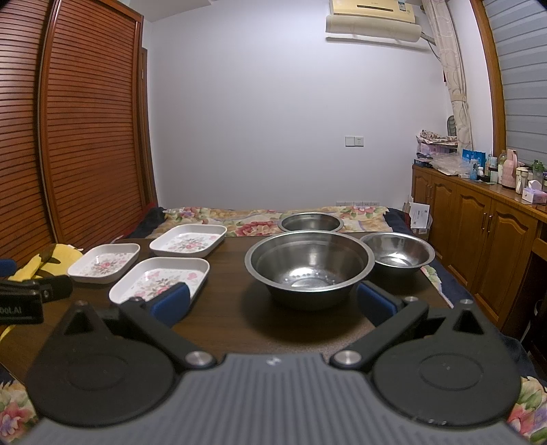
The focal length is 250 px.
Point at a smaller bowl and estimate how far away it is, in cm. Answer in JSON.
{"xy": [399, 254], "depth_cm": 41.1}
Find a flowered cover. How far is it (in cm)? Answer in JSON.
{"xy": [242, 223], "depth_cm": 144.1}
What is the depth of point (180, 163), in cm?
227.6
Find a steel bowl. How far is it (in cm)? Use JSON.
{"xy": [308, 269], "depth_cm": 39.8}
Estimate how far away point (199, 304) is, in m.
0.331
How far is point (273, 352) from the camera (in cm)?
24.4
